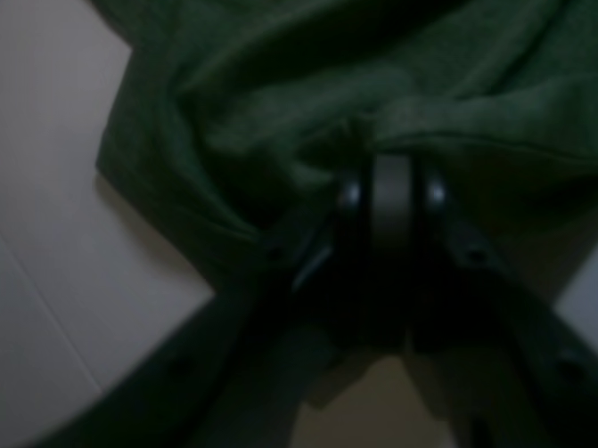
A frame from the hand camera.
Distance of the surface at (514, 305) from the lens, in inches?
2.8
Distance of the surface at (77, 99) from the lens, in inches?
11.6
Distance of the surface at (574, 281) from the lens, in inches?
6.6
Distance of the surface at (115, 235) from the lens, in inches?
10.6
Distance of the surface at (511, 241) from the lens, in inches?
6.7
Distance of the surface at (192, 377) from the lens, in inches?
2.6
